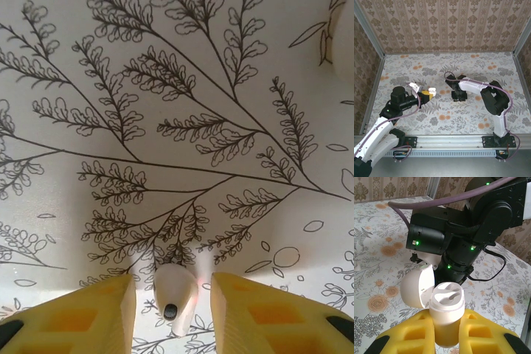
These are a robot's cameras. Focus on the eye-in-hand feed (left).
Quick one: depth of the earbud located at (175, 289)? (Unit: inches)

roughly 3.6in

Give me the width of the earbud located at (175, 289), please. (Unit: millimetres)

roughly 14mm

